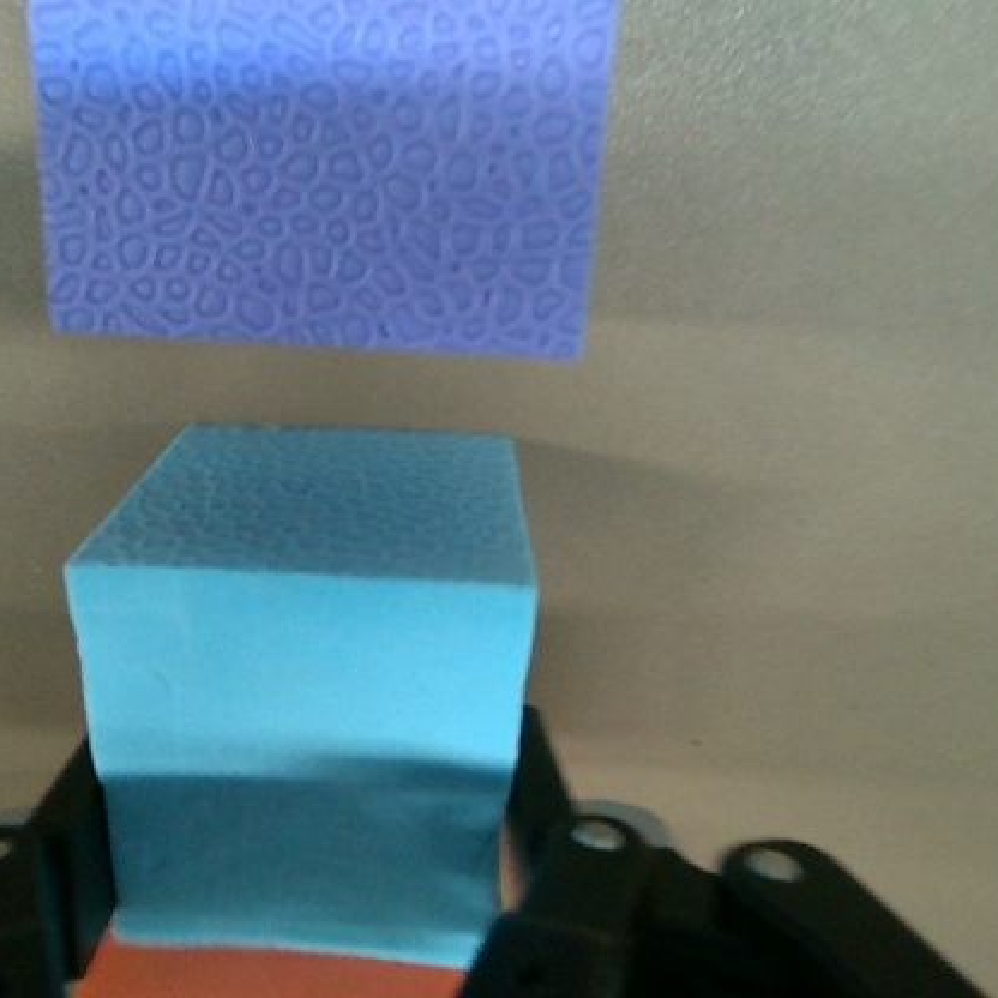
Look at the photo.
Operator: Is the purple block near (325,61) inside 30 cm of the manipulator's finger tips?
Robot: yes
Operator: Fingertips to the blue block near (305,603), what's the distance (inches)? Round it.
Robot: 2 in
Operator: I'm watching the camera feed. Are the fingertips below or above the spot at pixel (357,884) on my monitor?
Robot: above
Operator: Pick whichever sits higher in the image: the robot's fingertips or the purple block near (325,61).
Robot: the purple block near (325,61)
